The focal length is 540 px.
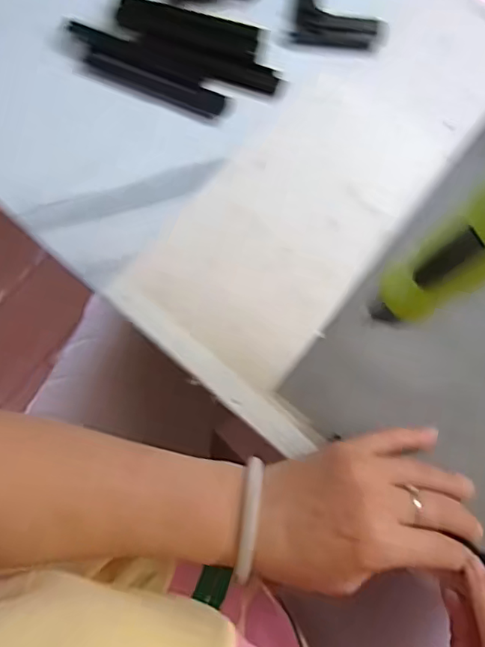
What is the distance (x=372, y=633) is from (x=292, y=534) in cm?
30.0

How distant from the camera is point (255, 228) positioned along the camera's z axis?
1.336 feet

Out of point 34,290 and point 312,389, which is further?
point 34,290

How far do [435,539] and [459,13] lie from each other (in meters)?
0.393

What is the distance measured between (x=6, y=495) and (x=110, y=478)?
0.058 metres

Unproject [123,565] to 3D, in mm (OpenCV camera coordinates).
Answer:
(-81, 165, 397)

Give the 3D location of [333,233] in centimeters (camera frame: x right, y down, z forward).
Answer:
(6.9, -6.9, 40.2)

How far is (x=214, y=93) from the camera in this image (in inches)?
16.73

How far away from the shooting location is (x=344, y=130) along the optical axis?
410mm

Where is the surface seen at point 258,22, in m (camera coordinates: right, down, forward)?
(0.014, -0.253, 0.432)

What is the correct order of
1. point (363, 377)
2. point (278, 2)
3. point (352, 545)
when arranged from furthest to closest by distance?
point (278, 2), point (363, 377), point (352, 545)

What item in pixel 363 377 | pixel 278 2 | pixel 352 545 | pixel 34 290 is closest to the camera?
pixel 352 545

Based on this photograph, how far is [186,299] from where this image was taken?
1.324ft

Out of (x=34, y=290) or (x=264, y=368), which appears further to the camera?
(x=34, y=290)

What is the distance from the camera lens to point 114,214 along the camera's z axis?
417mm

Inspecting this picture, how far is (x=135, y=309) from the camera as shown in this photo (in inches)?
15.76

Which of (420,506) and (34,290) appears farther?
(34,290)

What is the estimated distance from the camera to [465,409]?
0.386 m

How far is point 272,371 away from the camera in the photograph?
0.395 m

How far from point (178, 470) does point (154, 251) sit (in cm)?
16.6

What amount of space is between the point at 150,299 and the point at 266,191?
120 millimetres

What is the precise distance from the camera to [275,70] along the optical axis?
1.394 ft

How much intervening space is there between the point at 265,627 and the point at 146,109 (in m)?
0.406
